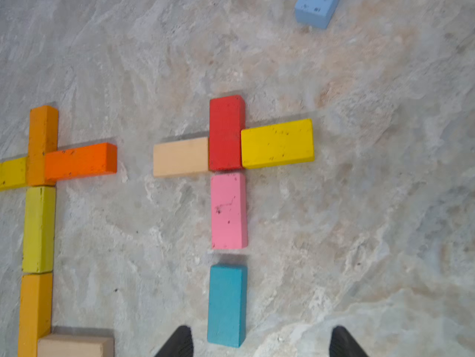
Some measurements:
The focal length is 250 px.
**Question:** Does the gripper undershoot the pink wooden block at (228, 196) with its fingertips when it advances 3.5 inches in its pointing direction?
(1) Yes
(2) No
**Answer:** (1)

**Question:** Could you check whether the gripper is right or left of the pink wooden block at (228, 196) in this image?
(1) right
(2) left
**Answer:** (1)

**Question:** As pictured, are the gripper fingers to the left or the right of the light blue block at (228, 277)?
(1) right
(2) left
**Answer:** (1)

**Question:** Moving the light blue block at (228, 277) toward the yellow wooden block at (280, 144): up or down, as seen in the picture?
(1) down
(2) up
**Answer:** (2)

